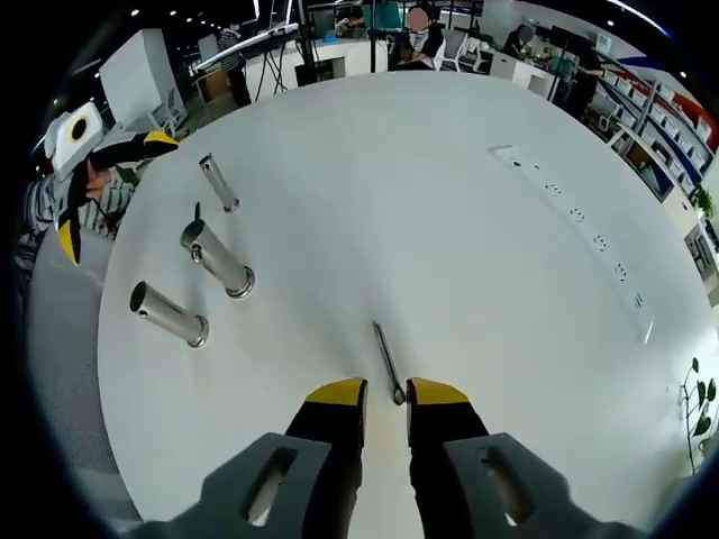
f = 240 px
camera distance: the spot at pixel [321, 322] less than the spot at pixel [189, 240]?
a: Yes
b: No
b: No
Range to the spot at pixel [394, 161]?
a: 22.6 cm
b: 11.7 cm
a: 22.6 cm
I'm trying to figure out if the spot at pixel [236, 329] or the spot at pixel [488, 399] is closer to the camera. Which?
a: the spot at pixel [488, 399]
b: the spot at pixel [236, 329]
a: the spot at pixel [488, 399]
depth of the spot at pixel [542, 423]
a: 10.3 cm
b: 6.2 cm
c: 3.7 cm
a: 10.3 cm
Please estimate how far the spot at pixel [488, 399] lies from the spot at pixel [236, 329].
a: 8.4 cm
b: 34.8 cm
c: 17.1 cm
c: 17.1 cm
Range to the spot at pixel [402, 472]?
a: 3.5 cm
b: 5.9 cm
c: 2.1 cm
d: 9.8 cm
d: 9.8 cm
